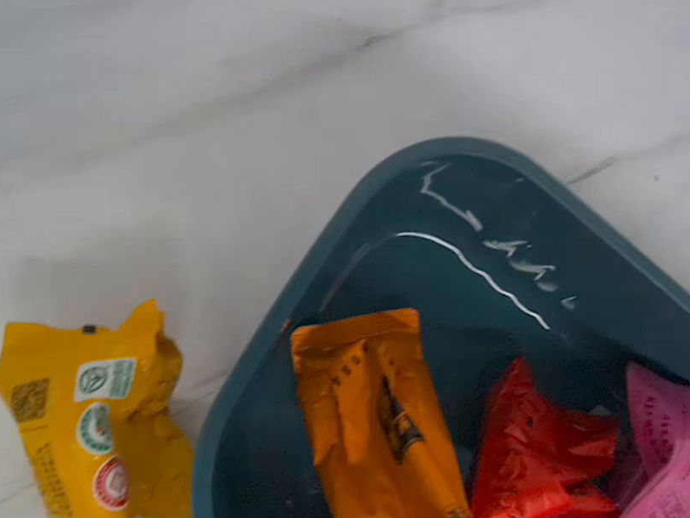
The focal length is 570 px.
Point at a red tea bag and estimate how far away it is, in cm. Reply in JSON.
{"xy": [545, 447], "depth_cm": 21.5}
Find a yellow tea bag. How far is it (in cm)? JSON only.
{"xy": [86, 383], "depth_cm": 16.6}
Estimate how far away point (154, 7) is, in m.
0.223
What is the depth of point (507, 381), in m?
0.236
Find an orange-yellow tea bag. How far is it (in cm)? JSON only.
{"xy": [381, 442], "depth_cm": 18.5}
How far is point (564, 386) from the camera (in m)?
0.258
